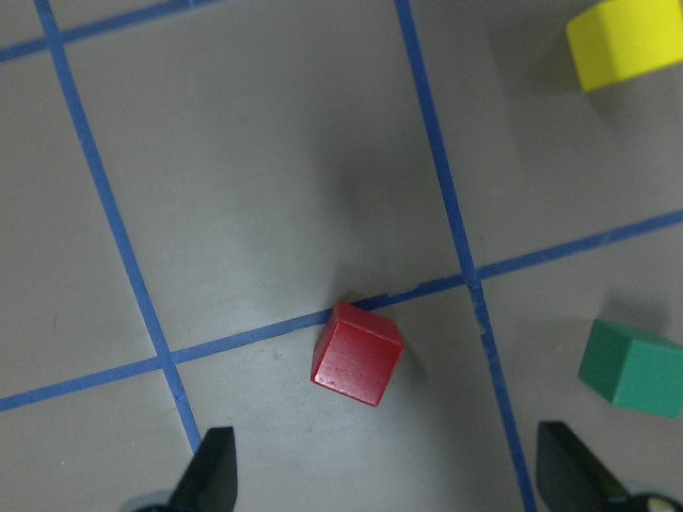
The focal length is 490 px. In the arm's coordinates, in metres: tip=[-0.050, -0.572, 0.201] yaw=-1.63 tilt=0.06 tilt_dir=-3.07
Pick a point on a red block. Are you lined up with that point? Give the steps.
Red block: at (359, 349)
Spot straight below the gripper: (359, 290)
Error right in the picture ≈ -0.002 m
Error up in the picture ≈ -0.027 m
Picture right, in the arm's axes = (cos(yaw), sin(yaw)) = (cos(-1.63), sin(-1.63)) = (-0.059, -0.998)
Picture up, in the arm's axes = (-sin(yaw), cos(yaw)) = (0.998, -0.059)
Move = error right × picture right + error up × picture up = -0.002 × (-0.059, -0.998) + (-0.027) × (0.998, -0.059) = (-0.027, 0.004) m
Target = tip + move = (-0.050, -0.572) + (-0.027, 0.004) = (-0.077, -0.568) m
Length of the move = √((-0.027)² + 0.004²) = 0.027 m
Lined up (within 0.02 m)? 0.027 ≥ 0.02, so no
